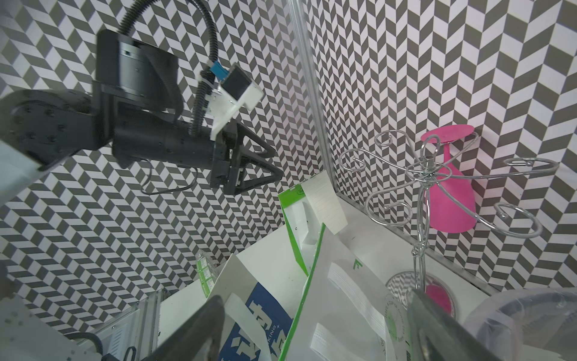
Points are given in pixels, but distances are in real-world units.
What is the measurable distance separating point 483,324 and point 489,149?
0.28 meters

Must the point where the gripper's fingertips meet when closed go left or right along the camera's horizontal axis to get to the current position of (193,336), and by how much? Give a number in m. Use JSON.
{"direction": "left", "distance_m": 0.038}

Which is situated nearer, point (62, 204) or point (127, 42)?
point (127, 42)

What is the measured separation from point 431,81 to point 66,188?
846 millimetres

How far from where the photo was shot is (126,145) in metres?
0.23

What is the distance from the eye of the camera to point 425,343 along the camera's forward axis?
0.08m

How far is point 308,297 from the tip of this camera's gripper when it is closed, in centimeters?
18.9

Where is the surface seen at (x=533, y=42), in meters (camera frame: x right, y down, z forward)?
(0.295, -0.175, 0.257)

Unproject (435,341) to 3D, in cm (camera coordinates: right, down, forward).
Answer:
(4.6, 5.0, 7.0)

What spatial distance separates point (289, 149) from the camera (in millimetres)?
760

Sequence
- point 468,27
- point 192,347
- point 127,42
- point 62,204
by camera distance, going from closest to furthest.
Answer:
point 192,347
point 127,42
point 468,27
point 62,204

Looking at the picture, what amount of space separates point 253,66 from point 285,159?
0.30 meters

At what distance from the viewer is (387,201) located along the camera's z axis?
24.86 inches

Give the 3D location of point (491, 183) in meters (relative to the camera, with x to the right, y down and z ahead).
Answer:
(0.338, -0.008, 0.361)

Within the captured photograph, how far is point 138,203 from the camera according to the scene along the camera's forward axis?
1.877 feet

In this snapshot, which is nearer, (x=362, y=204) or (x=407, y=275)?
(x=407, y=275)

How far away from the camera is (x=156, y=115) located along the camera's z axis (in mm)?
231

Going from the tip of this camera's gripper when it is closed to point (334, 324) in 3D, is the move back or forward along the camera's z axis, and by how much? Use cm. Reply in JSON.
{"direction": "forward", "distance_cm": 17.8}

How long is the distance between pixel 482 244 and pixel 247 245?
0.72 metres

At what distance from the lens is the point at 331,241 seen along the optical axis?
323 millimetres

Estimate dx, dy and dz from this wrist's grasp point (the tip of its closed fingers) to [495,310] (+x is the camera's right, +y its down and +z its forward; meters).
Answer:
(0.180, 0.056, 0.093)

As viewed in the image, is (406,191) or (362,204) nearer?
(406,191)

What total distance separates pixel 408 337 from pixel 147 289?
76.5 centimetres

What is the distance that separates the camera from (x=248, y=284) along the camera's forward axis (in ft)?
1.08

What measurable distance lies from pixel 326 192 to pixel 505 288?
41.1cm

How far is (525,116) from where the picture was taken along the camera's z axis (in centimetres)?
29.0

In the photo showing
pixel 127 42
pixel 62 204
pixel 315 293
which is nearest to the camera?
pixel 127 42
